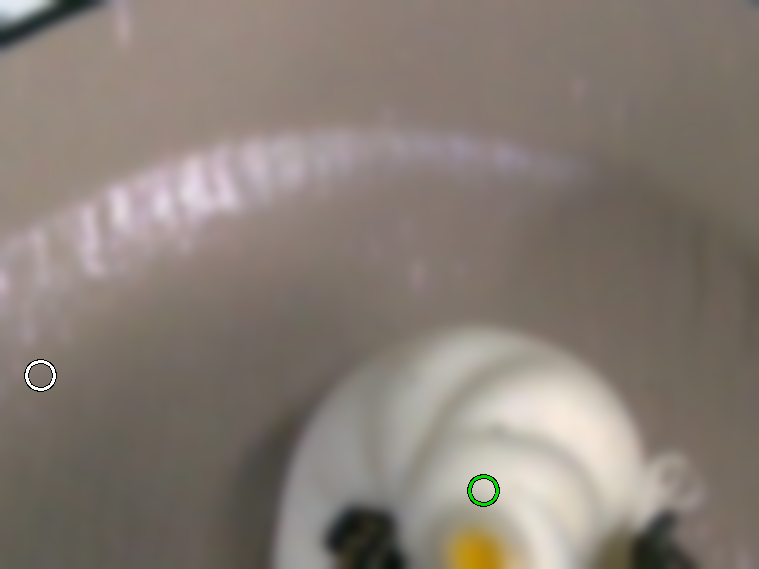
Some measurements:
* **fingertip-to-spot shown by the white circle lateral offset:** left: 2.8 inches
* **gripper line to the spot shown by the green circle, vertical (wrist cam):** up: 0.7 inches
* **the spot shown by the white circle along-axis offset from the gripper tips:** 1.9 inches
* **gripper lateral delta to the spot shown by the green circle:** left: 0.2 inches
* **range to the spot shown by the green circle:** 3.2 inches
